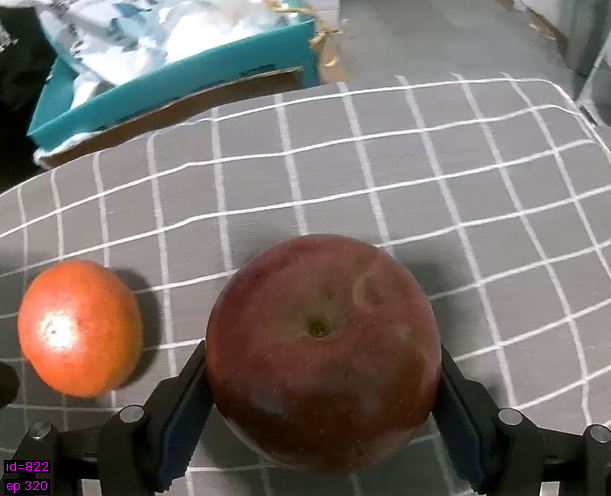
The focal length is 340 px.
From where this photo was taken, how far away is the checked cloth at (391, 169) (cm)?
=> 18.3 cm, roughly.
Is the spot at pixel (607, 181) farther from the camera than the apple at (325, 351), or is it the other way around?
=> The spot at pixel (607, 181) is deeper.
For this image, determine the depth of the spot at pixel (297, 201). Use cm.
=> About 18.2 cm.
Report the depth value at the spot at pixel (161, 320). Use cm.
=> The depth is 16.6 cm.
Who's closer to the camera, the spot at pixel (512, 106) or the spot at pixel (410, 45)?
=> Pretty sure it's the spot at pixel (512, 106).
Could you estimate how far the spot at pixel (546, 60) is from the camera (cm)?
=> About 83.0 cm.
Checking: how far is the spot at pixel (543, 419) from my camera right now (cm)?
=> 11.6 cm from the camera.
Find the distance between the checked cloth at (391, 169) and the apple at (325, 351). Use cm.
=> Roughly 13.1 cm in a straight line.
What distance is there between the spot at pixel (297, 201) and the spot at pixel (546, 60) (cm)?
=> Somewhere around 123.3 cm.
